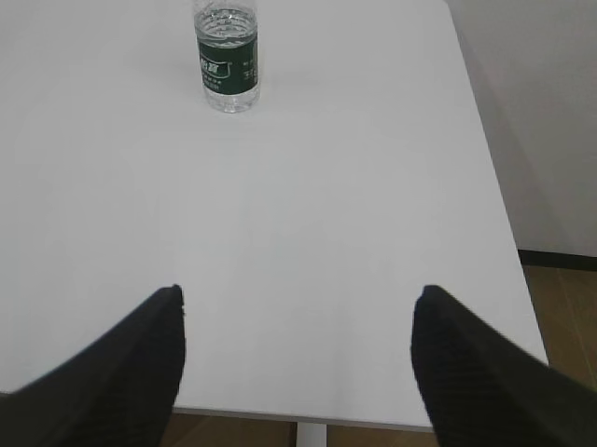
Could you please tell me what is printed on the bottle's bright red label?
The label is dark green, not red.

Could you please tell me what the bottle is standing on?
A white table

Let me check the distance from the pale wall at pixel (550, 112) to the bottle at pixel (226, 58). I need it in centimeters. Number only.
70

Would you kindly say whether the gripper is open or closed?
Open

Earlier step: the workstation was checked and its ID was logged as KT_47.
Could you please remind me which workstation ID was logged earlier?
KT_47

